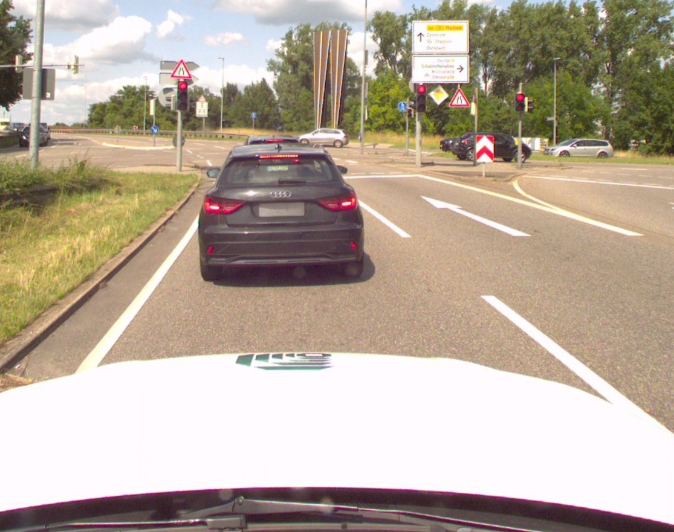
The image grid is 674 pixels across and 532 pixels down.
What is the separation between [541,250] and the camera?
7911 mm

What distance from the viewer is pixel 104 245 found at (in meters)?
7.25

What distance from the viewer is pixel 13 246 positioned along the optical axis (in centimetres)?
681

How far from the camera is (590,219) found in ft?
34.3

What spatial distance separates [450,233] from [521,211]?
3042 mm

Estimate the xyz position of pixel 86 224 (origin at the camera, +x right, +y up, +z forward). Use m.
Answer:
(-3.72, 0.59, 8.41)

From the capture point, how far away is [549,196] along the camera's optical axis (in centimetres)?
1377

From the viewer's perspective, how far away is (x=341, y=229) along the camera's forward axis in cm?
595

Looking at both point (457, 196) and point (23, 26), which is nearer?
point (457, 196)

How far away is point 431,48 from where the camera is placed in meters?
22.7

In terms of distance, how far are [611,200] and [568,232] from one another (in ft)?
17.4

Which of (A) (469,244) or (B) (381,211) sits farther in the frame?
(B) (381,211)

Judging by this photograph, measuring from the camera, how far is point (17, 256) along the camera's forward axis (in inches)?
246

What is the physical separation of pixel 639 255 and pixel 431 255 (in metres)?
2.58

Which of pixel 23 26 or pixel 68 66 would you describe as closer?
pixel 68 66

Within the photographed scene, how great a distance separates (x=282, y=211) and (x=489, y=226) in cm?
478

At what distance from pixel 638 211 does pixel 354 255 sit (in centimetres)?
808

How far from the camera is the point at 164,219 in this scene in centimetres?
981

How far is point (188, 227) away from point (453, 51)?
16849 millimetres

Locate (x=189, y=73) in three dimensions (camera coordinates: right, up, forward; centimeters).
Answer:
(-563, 710, 2084)

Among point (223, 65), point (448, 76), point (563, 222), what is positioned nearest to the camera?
point (563, 222)

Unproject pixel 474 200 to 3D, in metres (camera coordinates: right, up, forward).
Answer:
(2.83, 1.41, 12.76)

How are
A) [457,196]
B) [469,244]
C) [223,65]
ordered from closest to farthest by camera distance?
[469,244], [457,196], [223,65]
